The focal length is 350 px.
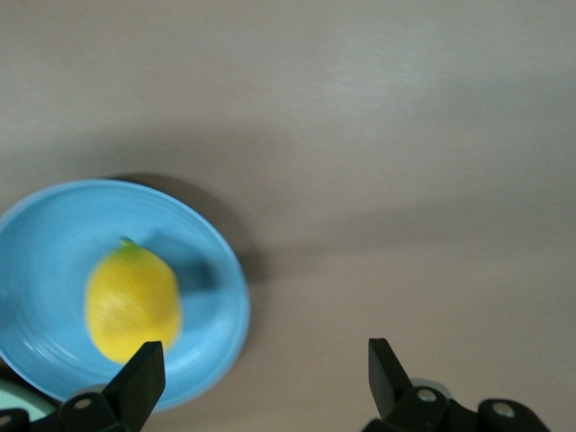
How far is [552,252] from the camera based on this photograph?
0.307 metres

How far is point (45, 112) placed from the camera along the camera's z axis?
0.808 ft

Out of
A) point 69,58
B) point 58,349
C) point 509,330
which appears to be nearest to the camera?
point 69,58

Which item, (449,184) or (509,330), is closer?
(449,184)

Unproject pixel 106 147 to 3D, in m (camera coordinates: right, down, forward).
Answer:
(-0.136, -0.052, 0.256)

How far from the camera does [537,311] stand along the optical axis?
1.060 ft

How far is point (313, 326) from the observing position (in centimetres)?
31.0

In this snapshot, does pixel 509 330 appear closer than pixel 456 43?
No

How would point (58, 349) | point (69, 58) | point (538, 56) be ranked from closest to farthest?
point (69, 58) → point (538, 56) → point (58, 349)

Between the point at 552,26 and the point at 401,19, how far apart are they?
0.374 ft

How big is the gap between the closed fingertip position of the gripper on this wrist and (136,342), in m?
0.123

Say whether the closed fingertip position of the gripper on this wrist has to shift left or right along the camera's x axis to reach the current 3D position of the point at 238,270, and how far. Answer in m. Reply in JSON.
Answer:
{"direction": "left", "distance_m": 0.028}

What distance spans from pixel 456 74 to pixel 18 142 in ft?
1.073

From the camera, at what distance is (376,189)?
0.280m

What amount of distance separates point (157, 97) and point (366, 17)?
0.159m

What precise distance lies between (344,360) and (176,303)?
0.164 m

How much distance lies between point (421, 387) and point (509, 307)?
268 millimetres

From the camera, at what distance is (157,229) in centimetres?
26.9

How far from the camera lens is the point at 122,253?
0.247 metres

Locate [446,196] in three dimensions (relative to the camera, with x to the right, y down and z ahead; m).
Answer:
(0.129, -0.017, 0.286)

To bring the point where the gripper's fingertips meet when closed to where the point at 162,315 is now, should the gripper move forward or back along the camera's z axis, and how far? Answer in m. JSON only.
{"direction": "forward", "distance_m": 0.081}

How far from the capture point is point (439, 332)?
32.1 cm

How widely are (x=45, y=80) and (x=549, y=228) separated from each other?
0.415m

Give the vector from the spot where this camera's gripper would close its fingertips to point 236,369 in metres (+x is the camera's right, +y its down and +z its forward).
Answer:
(-0.038, 0.079, 0.153)

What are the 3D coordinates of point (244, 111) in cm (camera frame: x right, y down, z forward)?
(-3.4, -7.8, 25.6)

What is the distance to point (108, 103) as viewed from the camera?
9.76 inches
